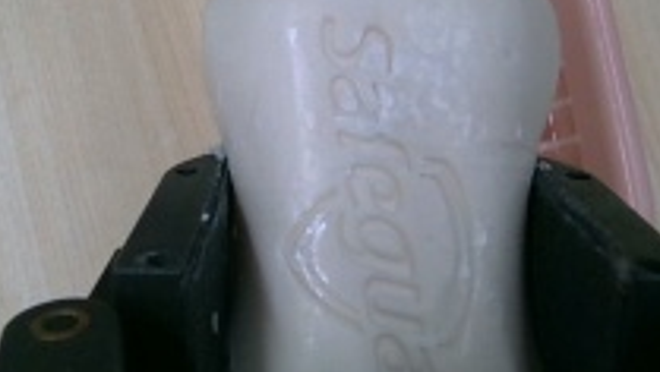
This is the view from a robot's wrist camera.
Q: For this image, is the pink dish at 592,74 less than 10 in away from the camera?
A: Yes
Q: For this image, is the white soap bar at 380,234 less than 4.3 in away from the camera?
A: Yes
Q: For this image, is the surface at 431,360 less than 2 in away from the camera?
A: No
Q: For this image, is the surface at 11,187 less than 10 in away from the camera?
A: Yes
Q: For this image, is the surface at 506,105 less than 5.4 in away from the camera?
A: Yes
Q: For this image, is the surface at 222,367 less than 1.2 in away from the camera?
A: No
